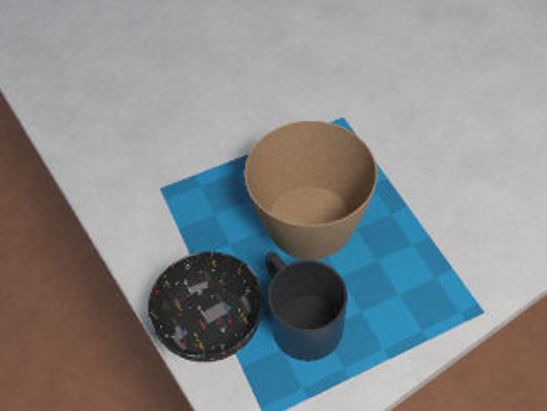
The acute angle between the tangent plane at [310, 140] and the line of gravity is 9 deg.
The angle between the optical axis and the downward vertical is 34 deg.
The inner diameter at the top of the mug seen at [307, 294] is 7.0 cm.
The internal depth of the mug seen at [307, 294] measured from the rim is 7.2 cm.
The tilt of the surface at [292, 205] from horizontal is 0 deg.
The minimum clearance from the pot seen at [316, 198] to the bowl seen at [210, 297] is 4.4 cm.
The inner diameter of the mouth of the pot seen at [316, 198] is 13.1 cm.
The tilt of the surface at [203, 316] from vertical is 90 deg.
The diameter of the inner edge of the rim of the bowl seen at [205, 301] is 11.0 cm.
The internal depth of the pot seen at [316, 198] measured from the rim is 9.5 cm.
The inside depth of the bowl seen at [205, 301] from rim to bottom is 4.4 cm.
